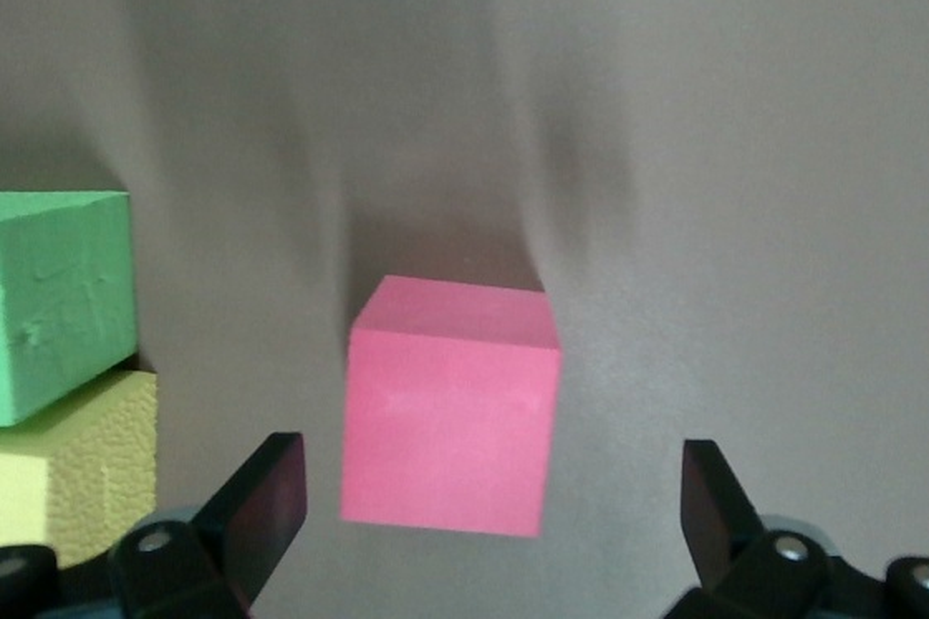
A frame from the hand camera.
Suppose the pink block at (451, 404) and the yellow block at (75, 460) trade spots. Would the pink block at (451, 404) then be the one farther right in the image?
No

If this photo were printed on clear film and viewed from the back, would the yellow block at (75, 460) be on the right or left of the pink block at (451, 404)?
Right

